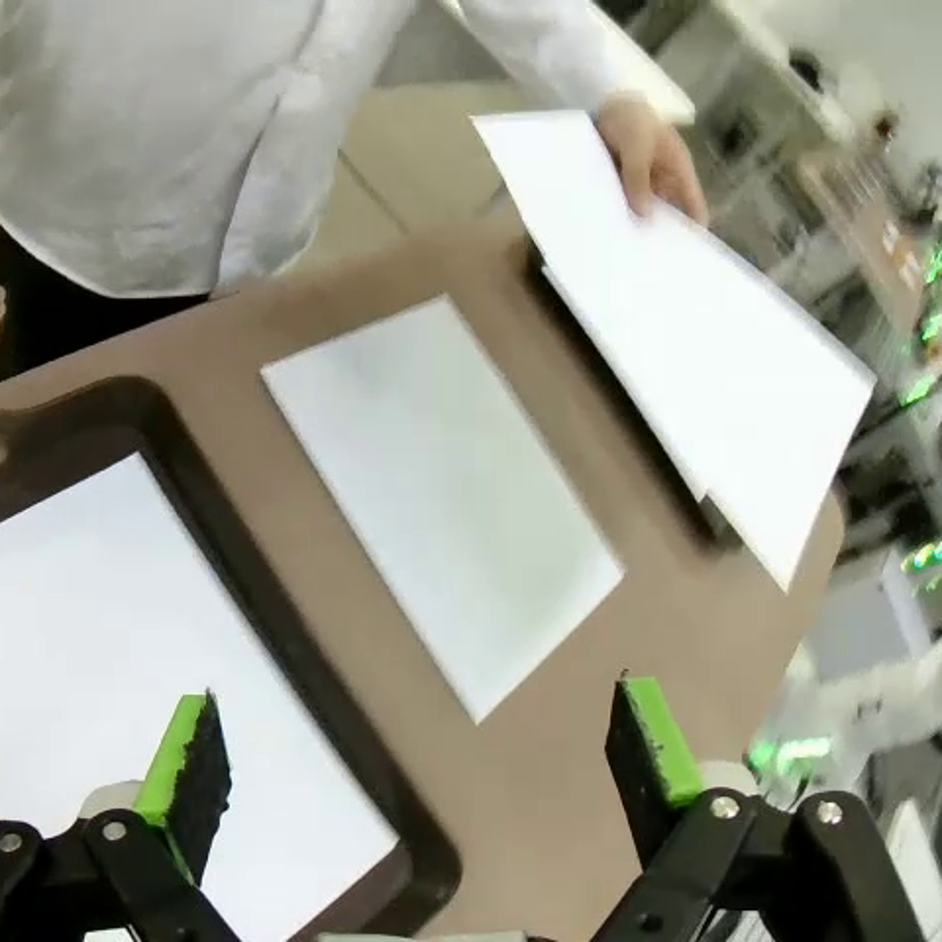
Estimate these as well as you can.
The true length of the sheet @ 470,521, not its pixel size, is 29.7 centimeters.
